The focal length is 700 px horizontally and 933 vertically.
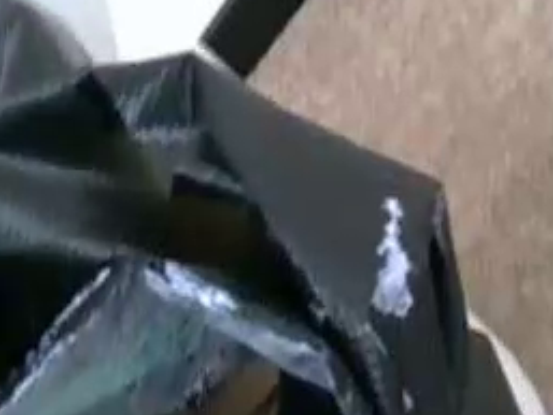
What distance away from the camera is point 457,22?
1.536ft

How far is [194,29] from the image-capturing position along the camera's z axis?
59.3 cm

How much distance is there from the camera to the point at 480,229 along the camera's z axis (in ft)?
1.329

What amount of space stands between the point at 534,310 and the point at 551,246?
0.091ft

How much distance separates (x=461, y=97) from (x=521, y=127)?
0.166 feet

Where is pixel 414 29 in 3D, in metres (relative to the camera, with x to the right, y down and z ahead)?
(0.096, -0.092, 0.498)

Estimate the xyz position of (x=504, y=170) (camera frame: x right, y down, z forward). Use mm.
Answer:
(132, -15, 407)

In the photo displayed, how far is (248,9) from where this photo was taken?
0.590 metres

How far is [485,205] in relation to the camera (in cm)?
40.8

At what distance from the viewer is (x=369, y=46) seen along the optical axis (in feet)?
1.733

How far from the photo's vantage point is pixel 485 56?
0.443 meters

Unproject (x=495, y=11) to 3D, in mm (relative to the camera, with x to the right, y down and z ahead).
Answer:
(138, -91, 447)

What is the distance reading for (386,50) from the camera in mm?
512

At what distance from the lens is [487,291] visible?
15.30 inches
